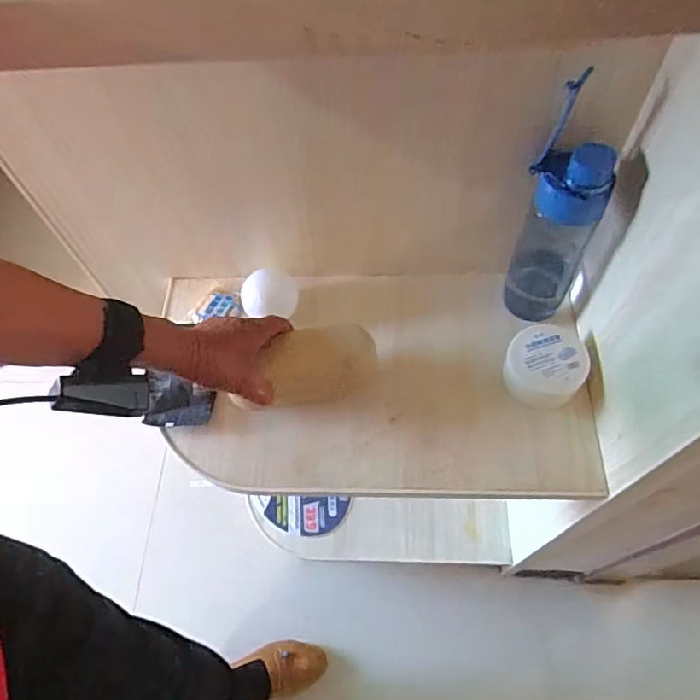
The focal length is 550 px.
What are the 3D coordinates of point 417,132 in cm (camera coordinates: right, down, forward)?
(6.3, -20.4, 51.3)

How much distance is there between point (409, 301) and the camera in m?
0.69

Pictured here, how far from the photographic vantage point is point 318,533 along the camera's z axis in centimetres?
101.7

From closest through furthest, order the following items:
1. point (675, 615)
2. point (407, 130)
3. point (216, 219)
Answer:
point (407, 130), point (216, 219), point (675, 615)

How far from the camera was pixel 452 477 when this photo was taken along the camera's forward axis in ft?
1.85

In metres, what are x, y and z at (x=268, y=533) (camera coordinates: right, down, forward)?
(-0.153, 0.345, 1.024)

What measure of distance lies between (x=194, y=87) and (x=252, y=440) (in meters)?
0.35

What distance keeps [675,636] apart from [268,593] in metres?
0.74

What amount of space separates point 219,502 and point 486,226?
0.77 meters

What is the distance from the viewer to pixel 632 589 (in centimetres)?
101.7

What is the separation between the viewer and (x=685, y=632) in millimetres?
965

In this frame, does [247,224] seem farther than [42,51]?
Yes

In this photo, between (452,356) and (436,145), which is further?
(452,356)

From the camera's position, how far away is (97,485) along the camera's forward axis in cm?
106.4

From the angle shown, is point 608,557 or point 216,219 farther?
point 608,557

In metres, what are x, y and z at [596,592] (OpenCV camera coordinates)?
(0.465, 0.458, 1.031)

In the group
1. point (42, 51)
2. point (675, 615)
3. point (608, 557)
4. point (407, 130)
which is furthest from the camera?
point (675, 615)

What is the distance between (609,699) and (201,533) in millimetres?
794

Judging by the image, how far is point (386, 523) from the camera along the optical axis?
3.349ft

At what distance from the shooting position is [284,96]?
0.47 metres

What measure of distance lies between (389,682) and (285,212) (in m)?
0.87

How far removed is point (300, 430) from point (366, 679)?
2.195 ft

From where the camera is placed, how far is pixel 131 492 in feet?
3.53
